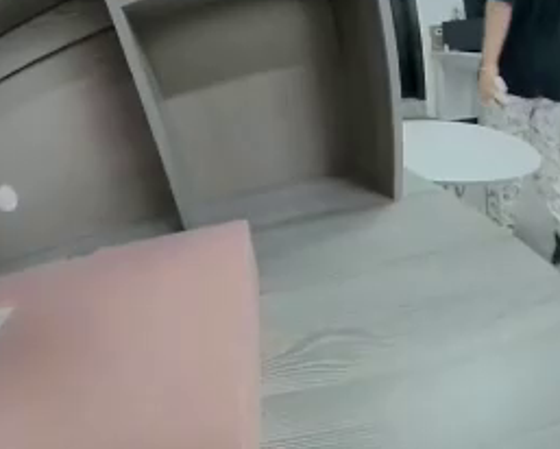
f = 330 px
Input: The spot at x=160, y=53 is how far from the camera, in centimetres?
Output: about 40.9 centimetres
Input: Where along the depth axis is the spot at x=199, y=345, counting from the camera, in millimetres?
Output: about 130 millimetres
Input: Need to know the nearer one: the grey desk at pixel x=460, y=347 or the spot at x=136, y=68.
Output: the grey desk at pixel x=460, y=347
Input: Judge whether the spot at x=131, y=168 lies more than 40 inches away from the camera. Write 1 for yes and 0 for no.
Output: 0
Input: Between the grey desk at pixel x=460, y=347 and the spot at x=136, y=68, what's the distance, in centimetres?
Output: about 36.1 centimetres
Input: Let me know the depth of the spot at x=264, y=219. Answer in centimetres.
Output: about 42.1 centimetres
